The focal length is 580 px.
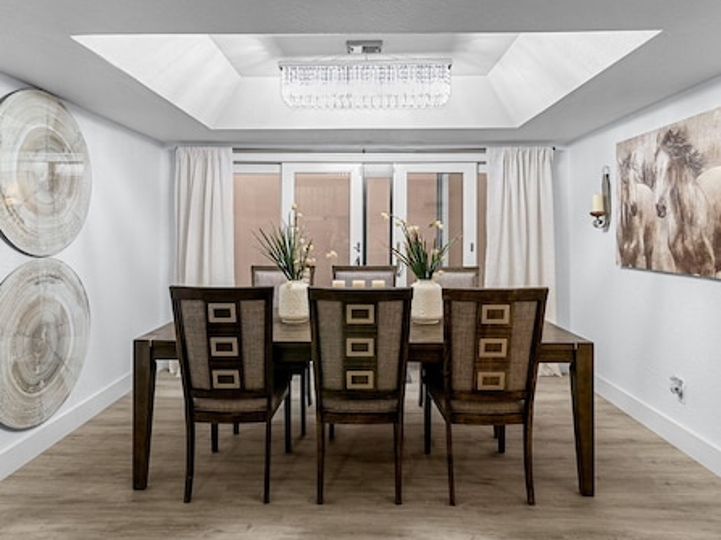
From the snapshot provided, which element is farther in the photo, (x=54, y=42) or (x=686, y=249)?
(x=686, y=249)

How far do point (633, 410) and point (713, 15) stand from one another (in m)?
2.81

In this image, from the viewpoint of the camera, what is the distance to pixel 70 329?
364cm

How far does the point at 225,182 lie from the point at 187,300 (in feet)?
9.17

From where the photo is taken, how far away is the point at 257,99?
4.63 meters

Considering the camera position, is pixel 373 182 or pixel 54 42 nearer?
pixel 54 42

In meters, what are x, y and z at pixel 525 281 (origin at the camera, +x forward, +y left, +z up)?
(5.36, -1.51, -0.10)

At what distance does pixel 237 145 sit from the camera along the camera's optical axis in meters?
5.35

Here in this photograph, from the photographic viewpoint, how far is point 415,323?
342cm

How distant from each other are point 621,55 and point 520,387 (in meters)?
1.67

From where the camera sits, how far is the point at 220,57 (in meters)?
4.07

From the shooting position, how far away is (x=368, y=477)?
124 inches

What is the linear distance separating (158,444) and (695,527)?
2867 millimetres

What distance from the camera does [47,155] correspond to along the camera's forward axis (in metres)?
3.30

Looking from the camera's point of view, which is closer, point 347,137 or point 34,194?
point 34,194

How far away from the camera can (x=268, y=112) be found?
4635 mm

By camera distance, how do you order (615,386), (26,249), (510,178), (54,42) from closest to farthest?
(54,42)
(26,249)
(615,386)
(510,178)

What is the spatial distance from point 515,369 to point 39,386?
2.65 meters

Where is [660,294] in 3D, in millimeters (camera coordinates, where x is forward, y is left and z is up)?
(3780, -1928, -151)

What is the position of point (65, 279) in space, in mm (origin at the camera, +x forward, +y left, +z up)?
(3581, 1844, -58)

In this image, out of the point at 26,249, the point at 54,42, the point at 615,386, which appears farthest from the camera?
the point at 615,386

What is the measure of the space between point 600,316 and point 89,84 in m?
4.05

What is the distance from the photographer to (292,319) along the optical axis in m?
3.42
